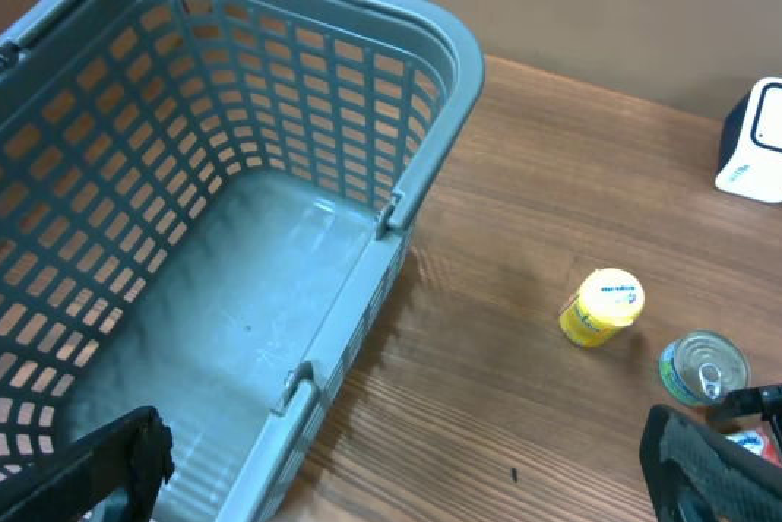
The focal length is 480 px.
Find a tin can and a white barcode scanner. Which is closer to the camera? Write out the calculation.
Tin can: at (702, 364), depth ≈ 47.1 cm
White barcode scanner: at (776, 122), depth ≈ 55.6 cm
Depths: 47.1 < 55.6
Closer to the camera: tin can
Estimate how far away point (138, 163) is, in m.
0.424
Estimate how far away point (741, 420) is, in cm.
45.8
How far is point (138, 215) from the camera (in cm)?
44.5
